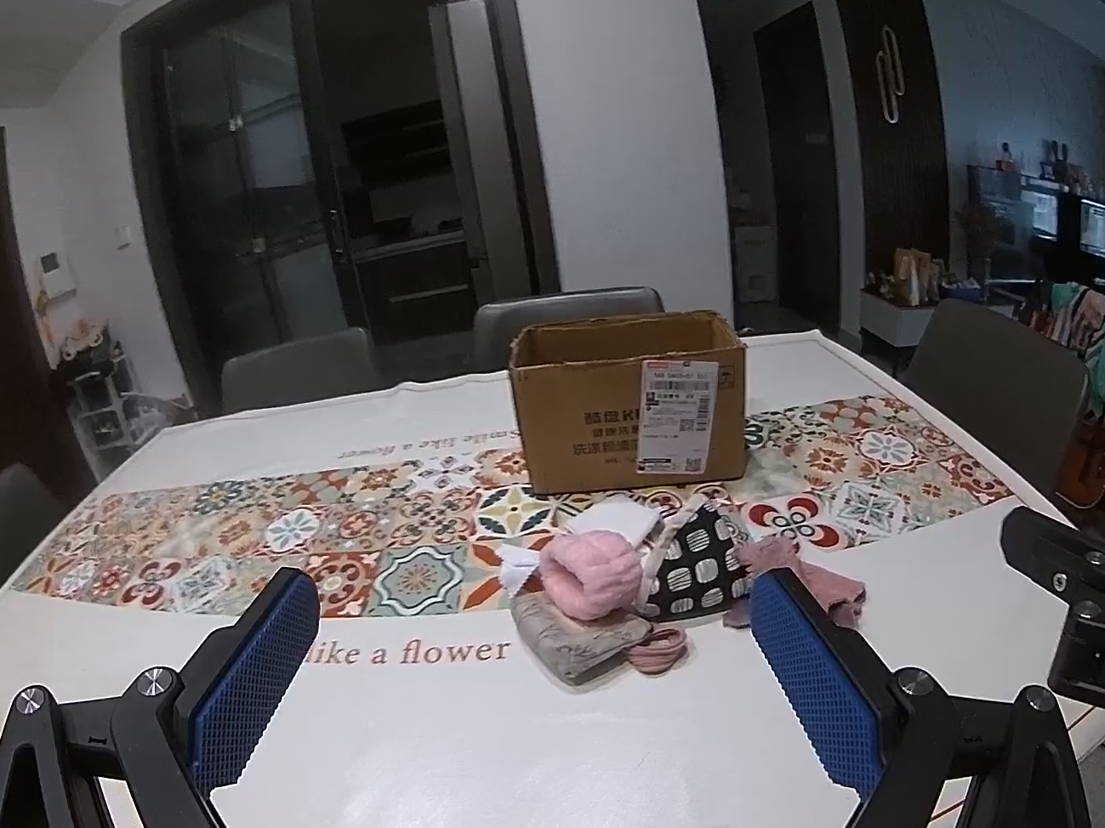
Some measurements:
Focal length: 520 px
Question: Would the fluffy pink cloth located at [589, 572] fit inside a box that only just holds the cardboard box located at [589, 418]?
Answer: Yes

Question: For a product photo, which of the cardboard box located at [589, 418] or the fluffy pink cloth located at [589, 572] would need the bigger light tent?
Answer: The cardboard box

